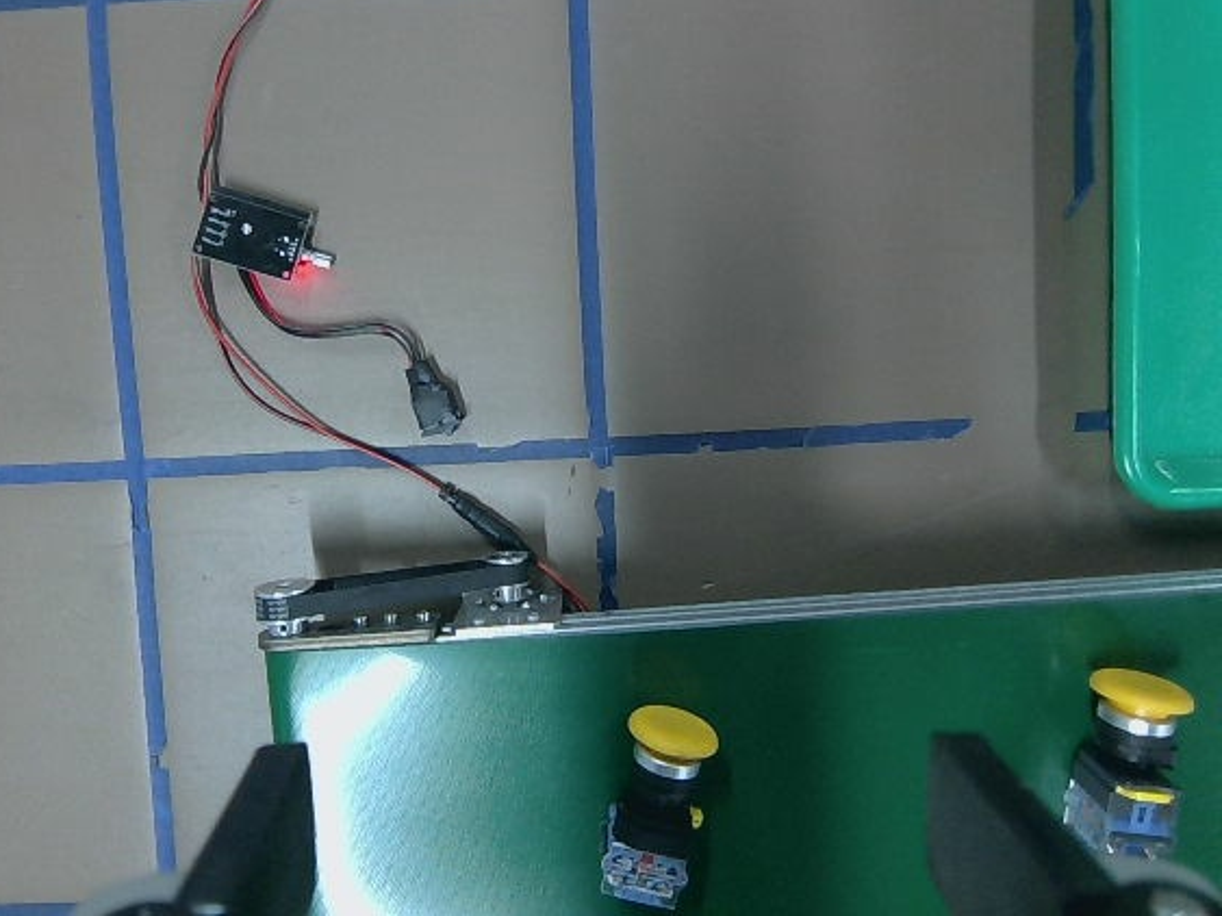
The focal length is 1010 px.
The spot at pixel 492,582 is 5 cm above the table.
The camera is 51 cm above the table.
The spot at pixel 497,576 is 4 cm above the table.
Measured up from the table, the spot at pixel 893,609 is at 7 cm.
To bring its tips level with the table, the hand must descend 35 cm.
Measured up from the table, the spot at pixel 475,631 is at 7 cm.
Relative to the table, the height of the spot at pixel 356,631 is 7 cm.
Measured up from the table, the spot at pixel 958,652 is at 7 cm.
